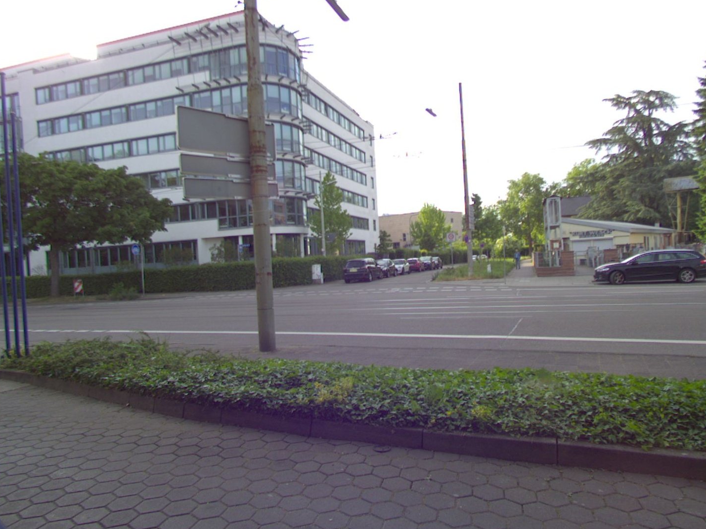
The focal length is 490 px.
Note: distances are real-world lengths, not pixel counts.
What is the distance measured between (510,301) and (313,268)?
62.8 ft

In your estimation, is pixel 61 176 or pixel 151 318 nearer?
pixel 151 318

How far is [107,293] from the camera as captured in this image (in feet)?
120

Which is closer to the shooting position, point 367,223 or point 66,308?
point 66,308

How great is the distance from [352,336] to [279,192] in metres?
3.61

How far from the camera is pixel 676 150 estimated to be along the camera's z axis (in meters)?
75.8

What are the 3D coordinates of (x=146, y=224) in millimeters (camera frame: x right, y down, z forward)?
(-12777, -2412, 30786)

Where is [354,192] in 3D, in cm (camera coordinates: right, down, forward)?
(24, -934, 6552)

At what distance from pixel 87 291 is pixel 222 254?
9915 mm

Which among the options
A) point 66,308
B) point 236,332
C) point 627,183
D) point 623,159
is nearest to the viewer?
point 236,332

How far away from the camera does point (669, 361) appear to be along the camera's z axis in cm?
693

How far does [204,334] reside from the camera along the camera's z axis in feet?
43.8

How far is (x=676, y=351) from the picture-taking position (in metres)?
7.93

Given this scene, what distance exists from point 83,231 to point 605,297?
1304 inches

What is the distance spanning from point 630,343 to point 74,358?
29.8 feet

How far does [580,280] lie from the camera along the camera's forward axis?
25.8 metres

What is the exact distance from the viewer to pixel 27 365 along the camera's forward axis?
7803 millimetres

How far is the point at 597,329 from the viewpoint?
10305mm

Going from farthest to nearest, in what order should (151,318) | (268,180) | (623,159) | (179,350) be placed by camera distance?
(623,159) > (151,318) > (179,350) > (268,180)

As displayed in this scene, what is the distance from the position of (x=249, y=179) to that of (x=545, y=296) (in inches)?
510

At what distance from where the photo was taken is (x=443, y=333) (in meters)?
11.1

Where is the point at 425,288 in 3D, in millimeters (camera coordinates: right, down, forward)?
(3955, 1281, 26548)

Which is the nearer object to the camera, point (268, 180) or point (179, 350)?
point (268, 180)
